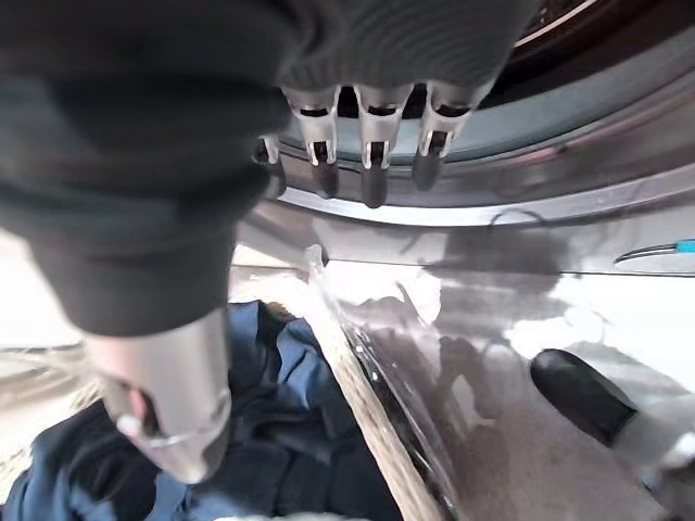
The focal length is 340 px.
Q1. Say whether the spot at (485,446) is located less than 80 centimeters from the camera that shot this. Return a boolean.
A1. true

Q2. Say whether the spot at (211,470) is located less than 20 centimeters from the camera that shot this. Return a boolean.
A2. true

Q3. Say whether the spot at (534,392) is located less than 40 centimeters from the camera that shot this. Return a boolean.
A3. false

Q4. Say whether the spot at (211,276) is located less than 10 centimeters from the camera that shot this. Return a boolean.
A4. true

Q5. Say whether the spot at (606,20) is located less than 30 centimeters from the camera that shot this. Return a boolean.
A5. true

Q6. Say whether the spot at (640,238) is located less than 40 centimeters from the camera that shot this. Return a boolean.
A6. true

